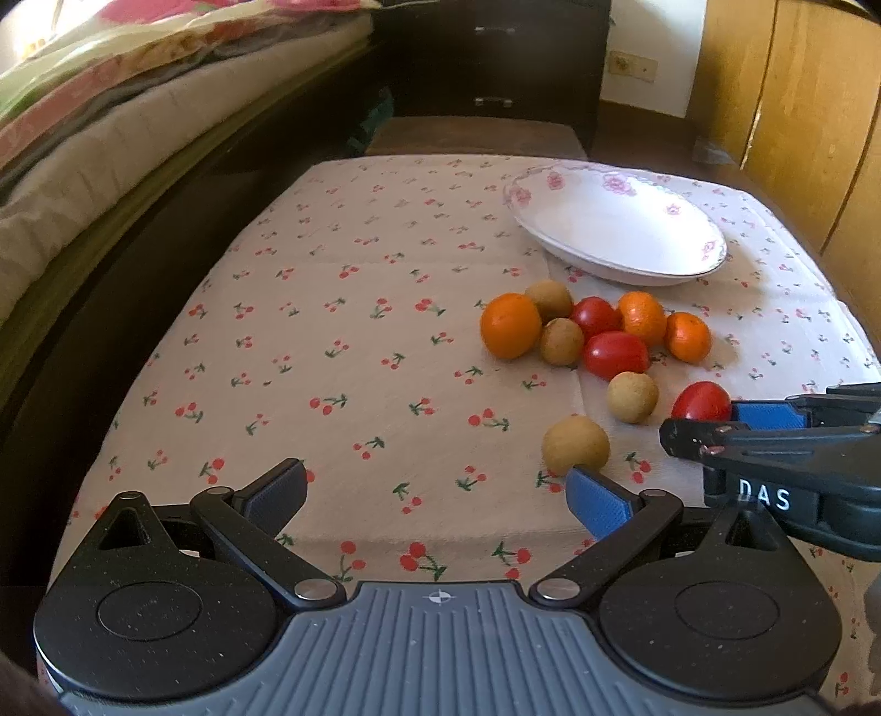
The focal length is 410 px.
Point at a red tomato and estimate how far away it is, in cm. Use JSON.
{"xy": [613, 351], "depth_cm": 20.1}
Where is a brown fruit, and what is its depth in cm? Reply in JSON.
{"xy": [561, 344], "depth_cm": 21.0}
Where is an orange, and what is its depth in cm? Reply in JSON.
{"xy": [509, 319], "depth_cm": 21.0}
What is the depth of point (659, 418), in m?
0.198
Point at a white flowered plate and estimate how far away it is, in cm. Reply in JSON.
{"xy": [622, 227], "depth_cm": 31.6}
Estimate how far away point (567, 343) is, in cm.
21.0
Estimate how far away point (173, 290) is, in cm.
26.9
